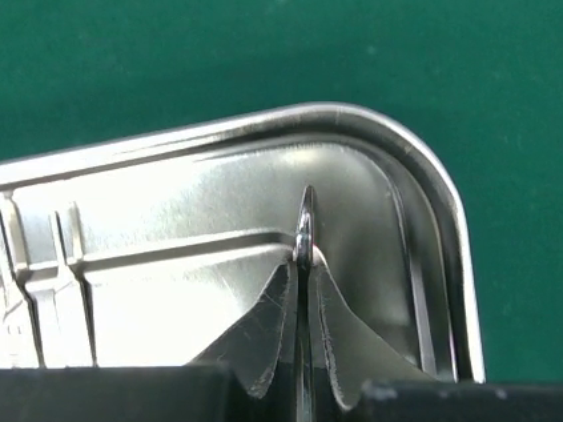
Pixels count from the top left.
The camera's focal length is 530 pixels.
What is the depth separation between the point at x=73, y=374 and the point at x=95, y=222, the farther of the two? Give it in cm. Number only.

11.9

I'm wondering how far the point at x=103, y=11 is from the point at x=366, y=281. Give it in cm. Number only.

10.6

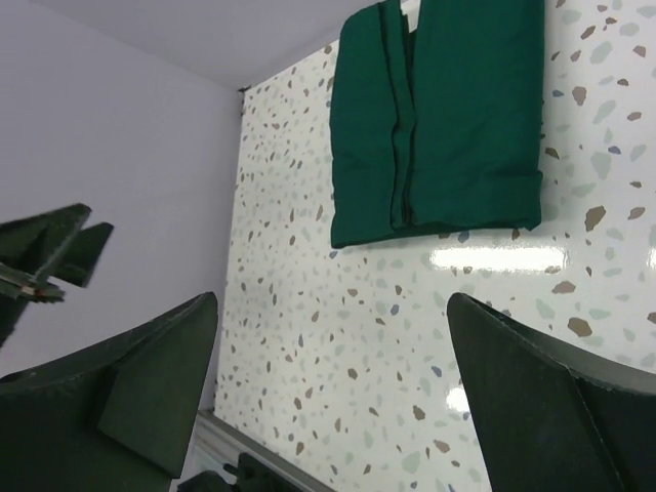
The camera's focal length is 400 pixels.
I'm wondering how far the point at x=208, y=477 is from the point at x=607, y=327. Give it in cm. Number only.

56.5

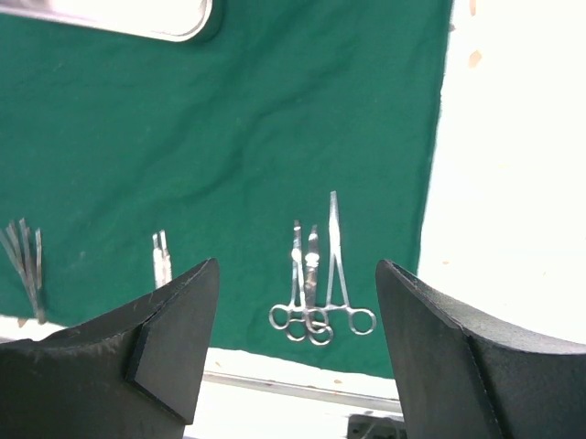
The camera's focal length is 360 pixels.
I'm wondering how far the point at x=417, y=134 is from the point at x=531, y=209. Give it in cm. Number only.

12.7

